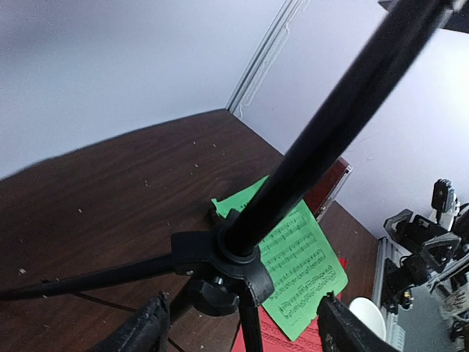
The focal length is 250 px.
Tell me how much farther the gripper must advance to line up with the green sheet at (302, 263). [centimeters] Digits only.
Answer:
29.4
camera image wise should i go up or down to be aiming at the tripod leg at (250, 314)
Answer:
down
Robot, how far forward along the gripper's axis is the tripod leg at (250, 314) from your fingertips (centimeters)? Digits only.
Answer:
3.4
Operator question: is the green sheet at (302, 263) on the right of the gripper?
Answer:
yes
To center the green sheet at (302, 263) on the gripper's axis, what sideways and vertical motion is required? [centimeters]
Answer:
right 11.7, down 25.6
